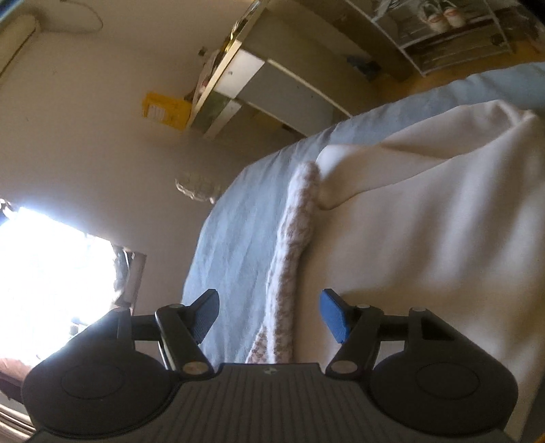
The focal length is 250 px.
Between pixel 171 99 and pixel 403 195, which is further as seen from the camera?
pixel 171 99

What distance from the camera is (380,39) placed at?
0.674 meters

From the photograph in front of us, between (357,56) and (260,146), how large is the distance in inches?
30.44

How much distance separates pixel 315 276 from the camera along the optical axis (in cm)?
17.8

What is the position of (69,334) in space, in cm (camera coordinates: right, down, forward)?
(-175.6, 86.5, 156.0)

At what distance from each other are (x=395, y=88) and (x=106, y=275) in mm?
2255

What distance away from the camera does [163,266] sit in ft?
4.278

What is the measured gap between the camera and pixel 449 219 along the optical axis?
0.110 m

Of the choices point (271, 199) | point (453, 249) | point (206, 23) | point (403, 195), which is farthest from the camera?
point (206, 23)

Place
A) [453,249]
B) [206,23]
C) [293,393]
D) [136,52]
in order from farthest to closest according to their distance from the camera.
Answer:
[136,52], [206,23], [453,249], [293,393]

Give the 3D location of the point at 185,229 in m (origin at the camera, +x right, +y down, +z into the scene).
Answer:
(-0.469, -0.028, 1.337)

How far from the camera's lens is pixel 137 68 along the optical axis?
1.135m

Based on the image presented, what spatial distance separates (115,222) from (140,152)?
39.8cm

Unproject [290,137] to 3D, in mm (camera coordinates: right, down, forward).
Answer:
(118, -615, 1523)

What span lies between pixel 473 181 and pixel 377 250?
71 millimetres

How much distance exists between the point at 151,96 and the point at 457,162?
131.2 centimetres

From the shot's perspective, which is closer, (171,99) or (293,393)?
(293,393)

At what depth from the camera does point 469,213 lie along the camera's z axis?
10.0 centimetres

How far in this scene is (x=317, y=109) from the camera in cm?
103.4

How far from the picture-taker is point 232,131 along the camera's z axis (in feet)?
4.508

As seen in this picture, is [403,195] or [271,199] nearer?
[403,195]

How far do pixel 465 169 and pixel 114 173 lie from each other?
1.442 m

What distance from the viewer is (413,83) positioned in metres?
0.760
